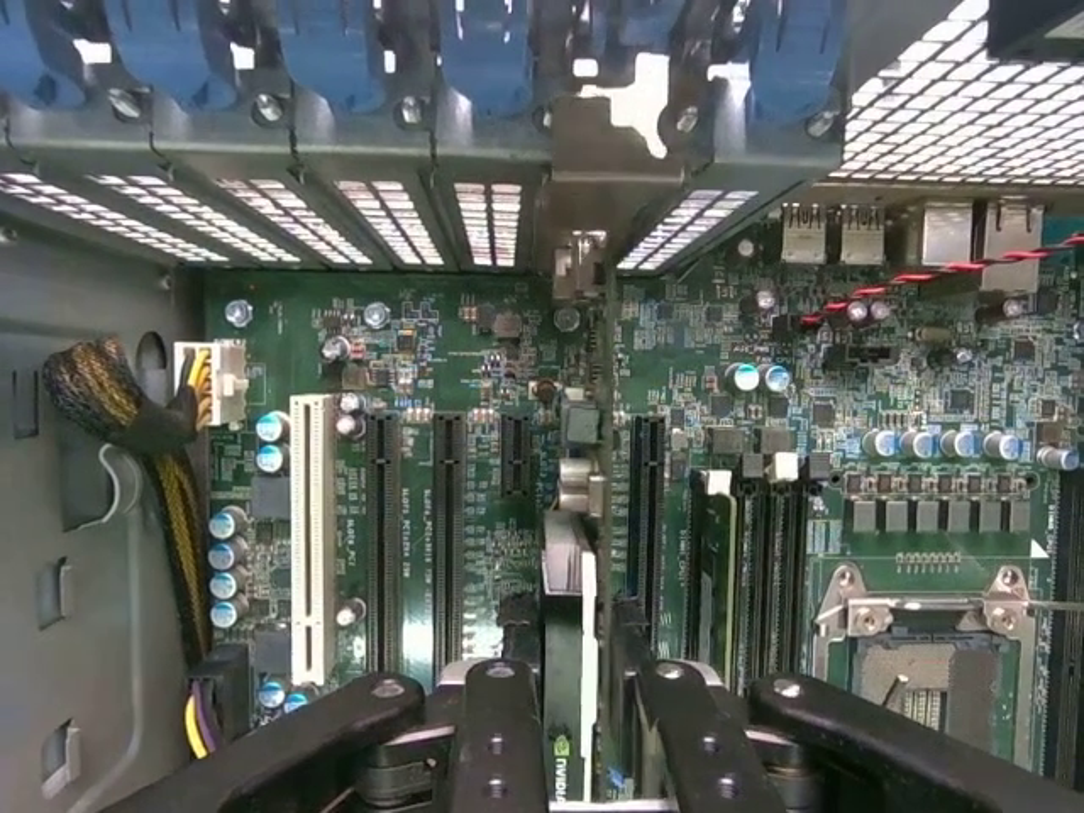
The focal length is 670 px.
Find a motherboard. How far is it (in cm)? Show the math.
Location: (822, 498)
Edge pixels: (210, 452), (1057, 504)
Apparent size = sqrt((1057 - 210)^2 + (504 - 452)^2) = 849 px
Physical size: about 27.4 cm
Distance = focal length * physical size / apparent size = 670 * 27.4 / 849 = 21.6 cm
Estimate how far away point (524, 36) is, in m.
0.085
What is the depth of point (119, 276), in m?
0.169
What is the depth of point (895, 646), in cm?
21.5
